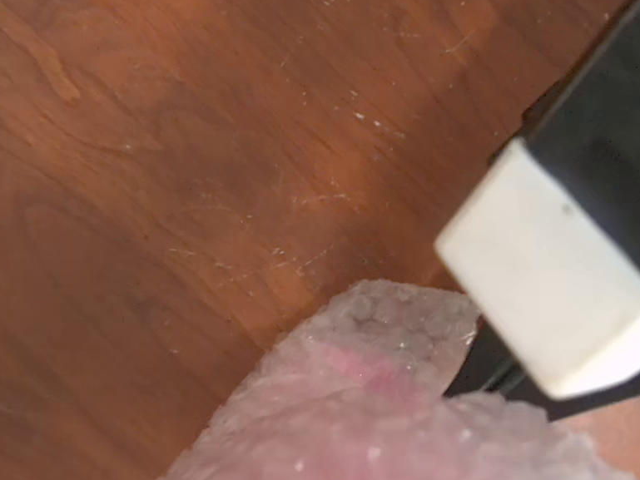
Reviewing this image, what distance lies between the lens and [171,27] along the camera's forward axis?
0.776 ft

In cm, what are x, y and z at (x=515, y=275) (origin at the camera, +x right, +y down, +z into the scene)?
(2.9, 0.5, 8.2)

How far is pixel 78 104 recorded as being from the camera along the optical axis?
0.23 meters

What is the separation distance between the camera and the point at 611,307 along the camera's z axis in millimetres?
73

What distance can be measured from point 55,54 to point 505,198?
0.21 meters

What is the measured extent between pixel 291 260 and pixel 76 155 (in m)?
0.09

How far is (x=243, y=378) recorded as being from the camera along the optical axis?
218 mm

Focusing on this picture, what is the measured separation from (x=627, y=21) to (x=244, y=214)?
0.17 m

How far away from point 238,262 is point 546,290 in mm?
160

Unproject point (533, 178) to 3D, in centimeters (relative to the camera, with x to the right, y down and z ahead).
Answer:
(3.1, -0.8, 8.0)

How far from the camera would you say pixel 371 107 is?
236mm

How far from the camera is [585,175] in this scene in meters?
0.08

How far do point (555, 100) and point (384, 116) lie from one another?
0.524ft

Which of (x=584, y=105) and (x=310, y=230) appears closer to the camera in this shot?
(x=584, y=105)

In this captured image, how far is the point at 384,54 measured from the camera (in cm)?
23.9

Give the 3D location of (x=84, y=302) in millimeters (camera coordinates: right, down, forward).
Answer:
(-91, 24, 220)

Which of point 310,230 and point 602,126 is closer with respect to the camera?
point 602,126

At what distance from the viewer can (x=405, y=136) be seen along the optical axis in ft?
0.77

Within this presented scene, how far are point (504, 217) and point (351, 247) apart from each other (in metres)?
0.15

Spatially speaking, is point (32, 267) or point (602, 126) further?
point (32, 267)

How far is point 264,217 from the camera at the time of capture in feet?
0.75
